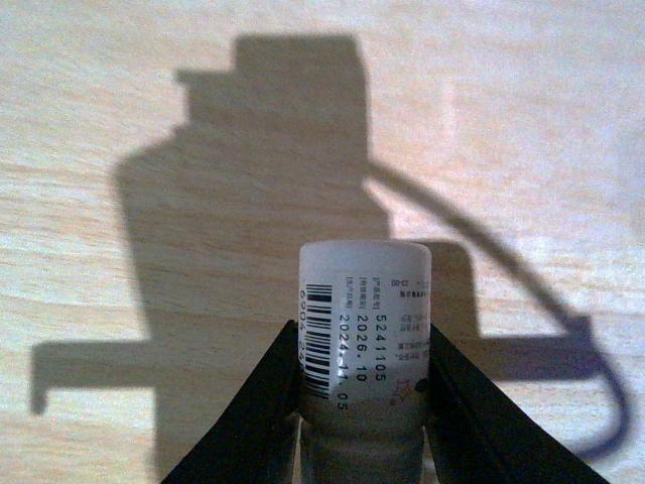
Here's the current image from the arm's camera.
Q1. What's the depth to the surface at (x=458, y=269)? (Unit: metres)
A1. 0.12 m

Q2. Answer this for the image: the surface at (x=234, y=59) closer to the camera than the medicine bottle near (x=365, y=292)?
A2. No

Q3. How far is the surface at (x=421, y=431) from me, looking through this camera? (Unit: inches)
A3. 3 in

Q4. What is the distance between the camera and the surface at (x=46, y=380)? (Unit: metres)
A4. 0.13 m

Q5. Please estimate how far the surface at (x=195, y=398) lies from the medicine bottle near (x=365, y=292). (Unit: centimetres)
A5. 8 cm

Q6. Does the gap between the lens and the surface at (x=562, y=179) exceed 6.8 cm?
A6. Yes

